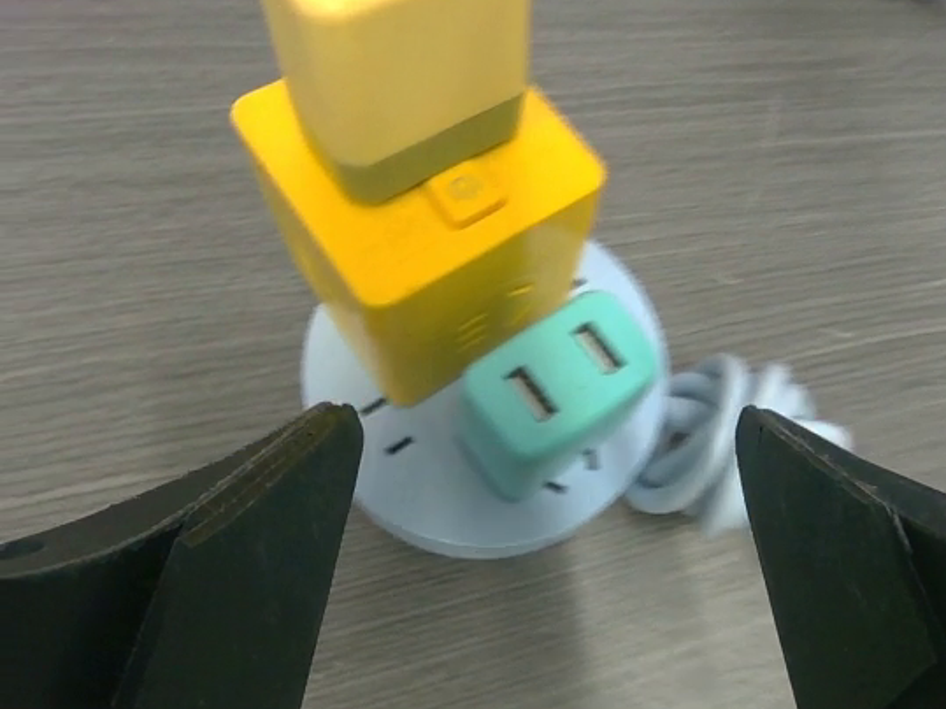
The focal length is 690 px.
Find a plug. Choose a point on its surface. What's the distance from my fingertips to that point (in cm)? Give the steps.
Where the fingertips would meet: at (547, 430), depth ≈ 14.9 cm
Plug: at (399, 18), depth ≈ 10.3 cm
Forward = object depth - fingertip depth = 10.3 - 14.9 = -4.6 cm
Right of the fingertips ≈ -2.1 cm
Down from the fingertips ≈ -6.8 cm
Distance = √(forward² + right² + down²) = √((-4.6)² + (-2.1)² + (-6.8)²) = 8.5 cm
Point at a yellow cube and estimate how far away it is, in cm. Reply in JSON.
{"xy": [427, 276], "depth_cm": 13.4}
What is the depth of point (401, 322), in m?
0.140
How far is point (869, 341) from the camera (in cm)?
26.6
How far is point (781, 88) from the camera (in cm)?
29.9
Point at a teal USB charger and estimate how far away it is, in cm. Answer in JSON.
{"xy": [544, 399], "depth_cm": 14.2}
